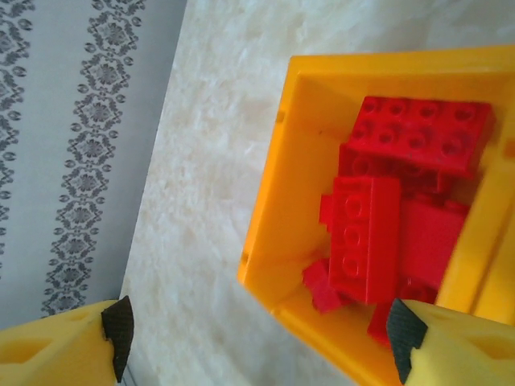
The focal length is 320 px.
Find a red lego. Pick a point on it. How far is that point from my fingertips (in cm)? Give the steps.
Where the fingertips would meet: pixel (259, 315), depth: about 9.3 cm
Red lego: pixel (440, 136), depth: about 15.0 cm
Ahead = object depth - fingertip depth = 15.0 - 9.3 = 5.7 cm
Right of the fingertips: about 8.7 cm
Down from the fingertips: about -6.4 cm
Straight-line distance = sqrt(ahead^2 + right^2 + down^2) = sqrt(5.7^2 + 8.7^2 + (-6.4)^2) = 12.2 cm
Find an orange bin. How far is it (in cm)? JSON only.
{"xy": [326, 88], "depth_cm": 17.9}
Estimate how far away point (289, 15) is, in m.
0.295
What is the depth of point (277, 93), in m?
0.300
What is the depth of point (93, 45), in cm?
46.1
